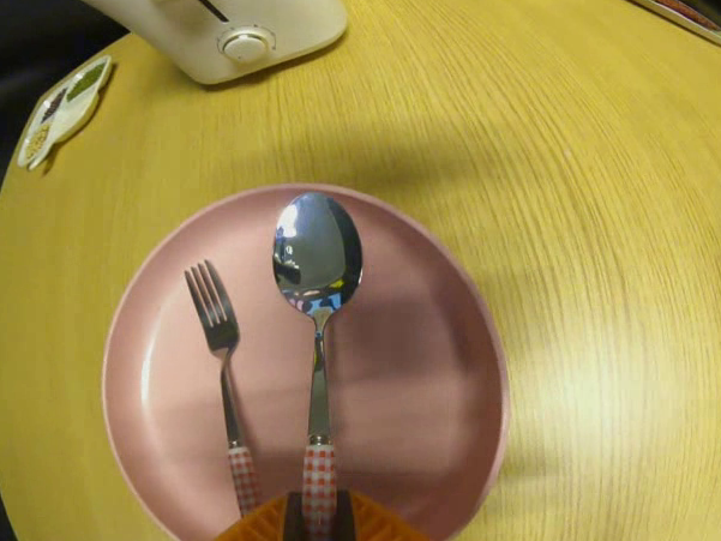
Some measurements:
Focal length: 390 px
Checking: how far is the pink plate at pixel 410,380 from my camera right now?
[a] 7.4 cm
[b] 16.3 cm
b
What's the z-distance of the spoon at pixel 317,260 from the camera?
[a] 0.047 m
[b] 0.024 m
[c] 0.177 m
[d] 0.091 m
c
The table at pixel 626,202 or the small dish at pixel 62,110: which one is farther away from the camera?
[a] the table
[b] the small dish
b
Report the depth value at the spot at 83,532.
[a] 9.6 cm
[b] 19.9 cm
b
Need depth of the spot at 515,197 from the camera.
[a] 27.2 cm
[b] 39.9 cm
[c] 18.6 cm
c
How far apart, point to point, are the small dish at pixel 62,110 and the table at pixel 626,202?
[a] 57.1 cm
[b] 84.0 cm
a
